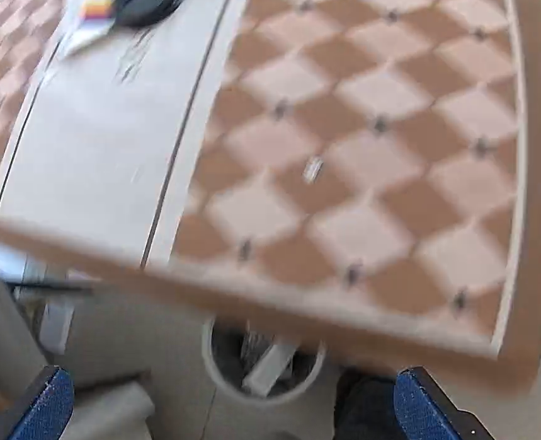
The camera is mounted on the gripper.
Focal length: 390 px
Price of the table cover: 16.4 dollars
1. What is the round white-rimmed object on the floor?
A trash bin
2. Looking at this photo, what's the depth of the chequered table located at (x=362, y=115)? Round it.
It's about 0.33 m away.
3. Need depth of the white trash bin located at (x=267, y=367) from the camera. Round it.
Somewhere near 0.78 m.
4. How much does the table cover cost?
The table cover costs 16.4 dollars.
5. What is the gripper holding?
Nothing
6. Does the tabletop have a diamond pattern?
Yes, it does
